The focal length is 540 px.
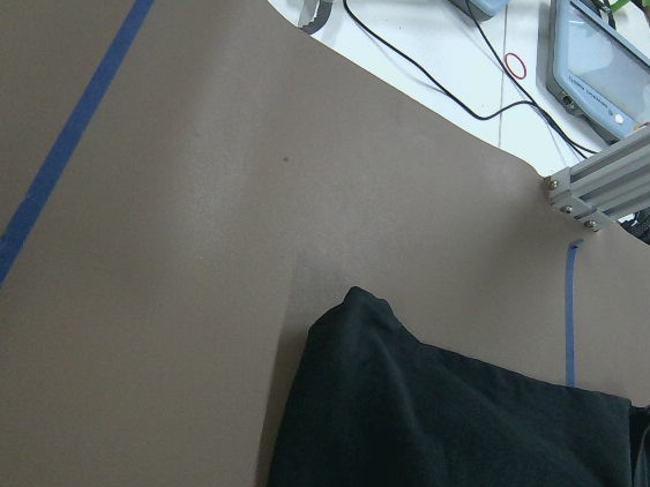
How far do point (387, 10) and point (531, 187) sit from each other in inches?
11.86

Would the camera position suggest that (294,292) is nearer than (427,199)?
Yes

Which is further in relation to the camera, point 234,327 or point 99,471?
point 234,327

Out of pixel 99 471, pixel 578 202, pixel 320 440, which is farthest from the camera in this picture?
pixel 578 202

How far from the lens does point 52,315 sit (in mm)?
262

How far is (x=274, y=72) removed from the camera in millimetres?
385

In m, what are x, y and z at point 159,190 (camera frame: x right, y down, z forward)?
(-0.095, -0.030, 0.311)

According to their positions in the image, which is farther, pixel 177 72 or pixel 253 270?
pixel 177 72

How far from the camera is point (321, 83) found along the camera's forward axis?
1.324 ft

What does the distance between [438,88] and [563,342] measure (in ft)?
1.124

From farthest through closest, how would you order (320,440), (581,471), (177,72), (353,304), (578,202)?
(578,202), (581,471), (177,72), (353,304), (320,440)

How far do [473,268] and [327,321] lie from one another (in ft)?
0.509

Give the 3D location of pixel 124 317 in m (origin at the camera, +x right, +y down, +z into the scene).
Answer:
(-0.103, 0.038, 0.277)

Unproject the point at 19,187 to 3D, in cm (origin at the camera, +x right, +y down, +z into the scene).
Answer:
(-15.5, -2.8, 27.5)

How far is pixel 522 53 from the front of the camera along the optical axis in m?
0.769

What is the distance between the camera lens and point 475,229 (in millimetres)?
433

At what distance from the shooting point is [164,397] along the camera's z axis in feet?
0.898

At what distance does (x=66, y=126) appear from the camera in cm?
29.7

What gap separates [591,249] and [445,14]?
38.0 cm

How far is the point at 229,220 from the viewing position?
0.327 m

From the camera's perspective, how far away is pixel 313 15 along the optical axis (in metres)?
0.563

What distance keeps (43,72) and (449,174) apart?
295 millimetres

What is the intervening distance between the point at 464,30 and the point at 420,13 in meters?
0.074
